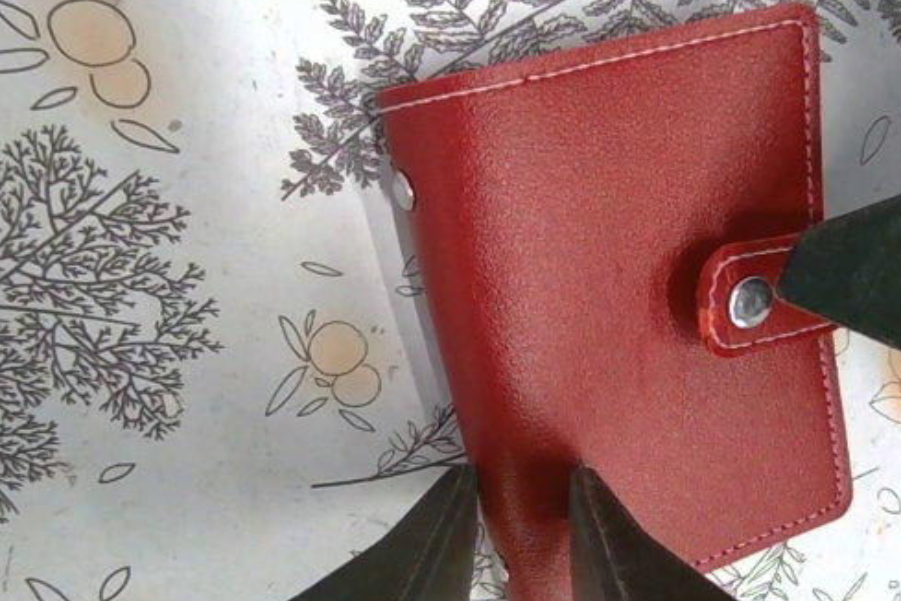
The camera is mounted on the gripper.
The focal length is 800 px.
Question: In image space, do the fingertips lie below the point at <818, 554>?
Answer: no

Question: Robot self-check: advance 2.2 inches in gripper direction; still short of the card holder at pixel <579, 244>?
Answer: no

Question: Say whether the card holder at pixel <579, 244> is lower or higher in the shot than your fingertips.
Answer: higher

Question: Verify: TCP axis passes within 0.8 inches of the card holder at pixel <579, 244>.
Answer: no

